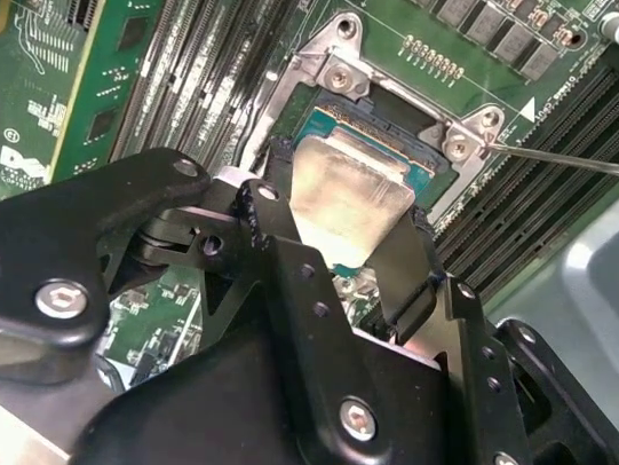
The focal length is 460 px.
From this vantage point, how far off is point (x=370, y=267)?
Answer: About 174 mm
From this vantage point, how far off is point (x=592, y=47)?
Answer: About 135 mm
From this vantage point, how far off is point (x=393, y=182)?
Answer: About 143 mm
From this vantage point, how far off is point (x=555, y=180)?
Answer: About 160 mm
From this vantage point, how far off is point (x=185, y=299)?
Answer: About 201 mm
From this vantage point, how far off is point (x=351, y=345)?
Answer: About 75 mm
